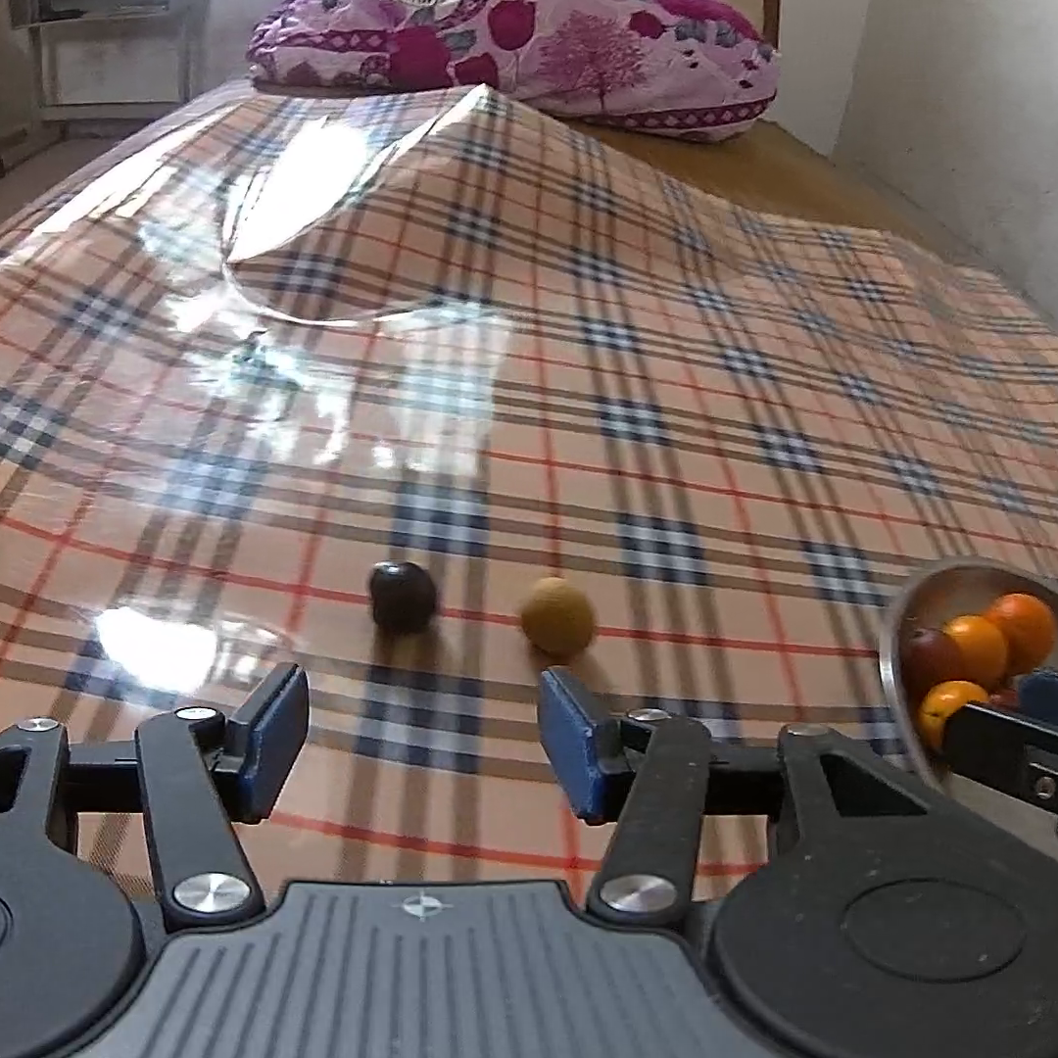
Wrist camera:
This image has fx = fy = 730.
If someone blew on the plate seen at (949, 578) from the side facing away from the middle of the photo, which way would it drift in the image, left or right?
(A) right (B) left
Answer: B
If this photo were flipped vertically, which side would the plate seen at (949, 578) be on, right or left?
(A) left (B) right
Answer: B
